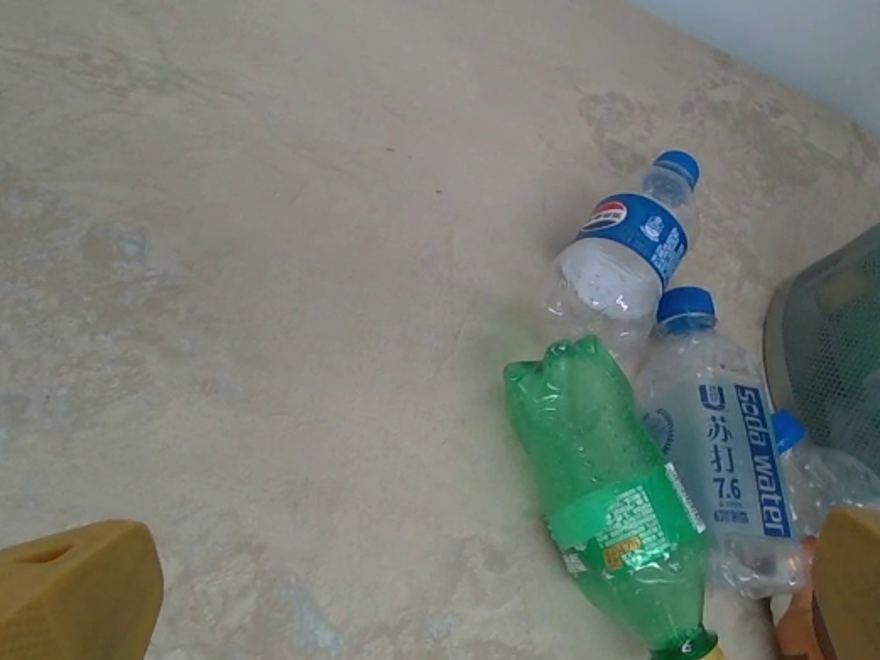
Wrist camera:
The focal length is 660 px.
Someone who gets it right says the blue cap at column 681, row 162 is on which side of the gripper in the camera view, left or right?
Right
Would the lens need a longer focus distance for the green bottle at column 625, row 527 than for the blue cap at column 681, row 162?
No
To drag the green bottle at column 625, row 527 toward the middle of the image, which side of it do you hold, right or left?
Left
If this photo were printed and then turned round through a half circle, which side would the blue cap at column 681, row 162 be on, right or left?
Left
Is the pixel column number of the blue-labelled bottle at column 613, row 272 higher than that of the image's centre column?
Yes
